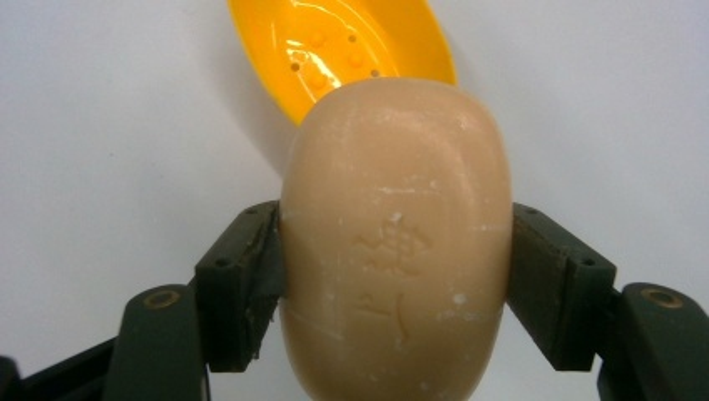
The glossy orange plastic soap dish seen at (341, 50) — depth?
Approximately 17.4 cm.
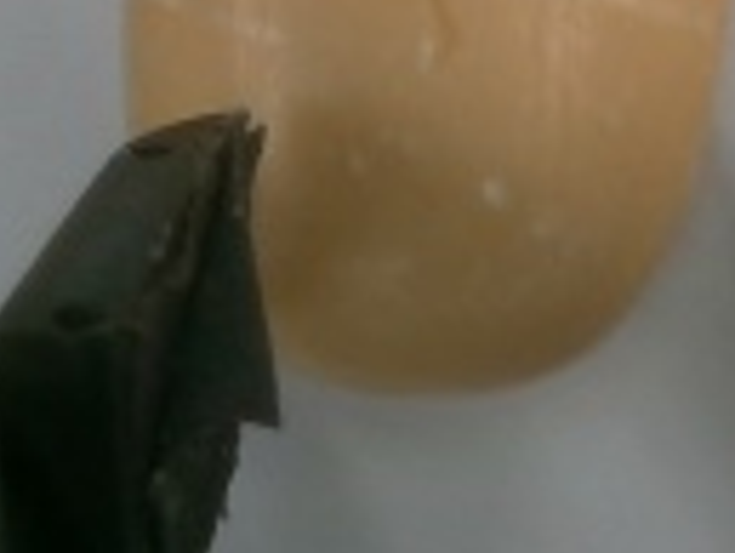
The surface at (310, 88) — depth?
Approximately 11.2 cm.
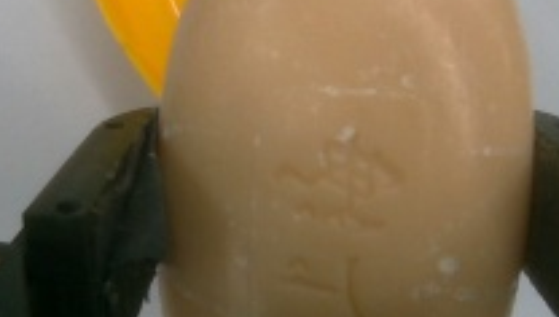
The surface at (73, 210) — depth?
Approximately 6.8 cm.
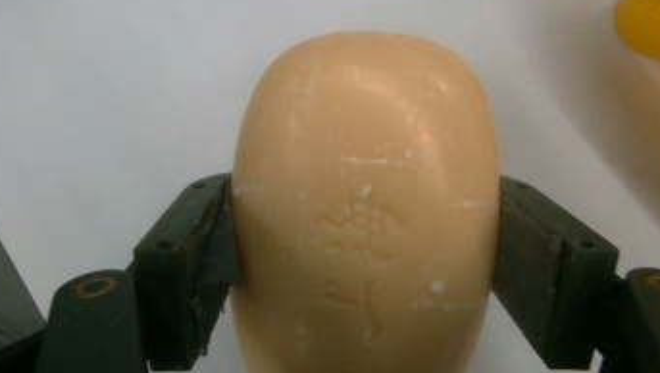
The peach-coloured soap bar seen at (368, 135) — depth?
Approximately 7.5 cm.
